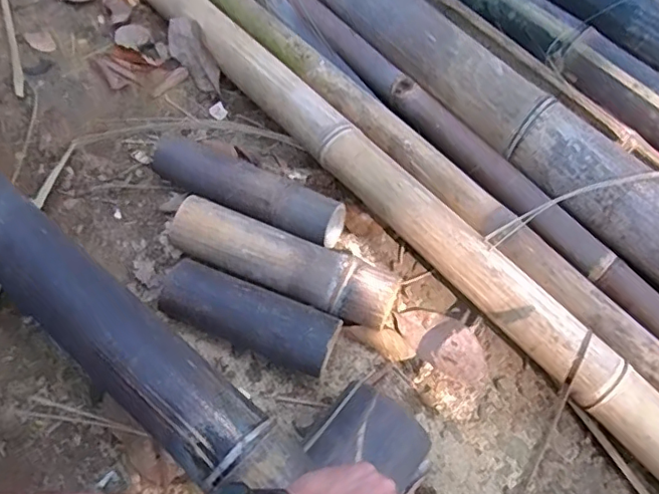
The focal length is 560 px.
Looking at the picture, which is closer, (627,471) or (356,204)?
(627,471)

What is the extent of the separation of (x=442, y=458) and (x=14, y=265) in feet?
1.41

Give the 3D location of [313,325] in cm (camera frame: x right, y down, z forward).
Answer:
(-1.5, 7.6, 54.5)

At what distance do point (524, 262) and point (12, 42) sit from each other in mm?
736

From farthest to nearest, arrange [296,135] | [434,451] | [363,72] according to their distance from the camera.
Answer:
[363,72]
[296,135]
[434,451]

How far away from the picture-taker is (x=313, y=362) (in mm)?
549

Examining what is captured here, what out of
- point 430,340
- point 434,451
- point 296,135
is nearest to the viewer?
point 434,451

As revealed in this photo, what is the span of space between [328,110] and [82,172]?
1.018 ft

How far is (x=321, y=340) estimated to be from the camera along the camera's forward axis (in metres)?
0.54

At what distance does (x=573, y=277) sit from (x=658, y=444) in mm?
171

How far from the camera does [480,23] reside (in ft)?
2.62

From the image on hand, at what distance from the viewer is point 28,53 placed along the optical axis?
772 millimetres

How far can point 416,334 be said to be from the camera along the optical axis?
619 millimetres

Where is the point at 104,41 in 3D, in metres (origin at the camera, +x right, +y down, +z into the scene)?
(-0.318, -0.291, 0.797)

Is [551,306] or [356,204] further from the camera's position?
[356,204]

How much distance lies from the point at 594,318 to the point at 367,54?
0.45 m

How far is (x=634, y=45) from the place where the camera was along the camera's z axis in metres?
0.73

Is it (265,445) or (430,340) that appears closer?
(265,445)

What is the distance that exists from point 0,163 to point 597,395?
0.71m

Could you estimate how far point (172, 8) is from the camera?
2.560 ft

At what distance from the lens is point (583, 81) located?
0.73 m

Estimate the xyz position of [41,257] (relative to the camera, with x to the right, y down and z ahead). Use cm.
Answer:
(-23.8, 0.9, 46.6)

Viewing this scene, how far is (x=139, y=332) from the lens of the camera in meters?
0.43
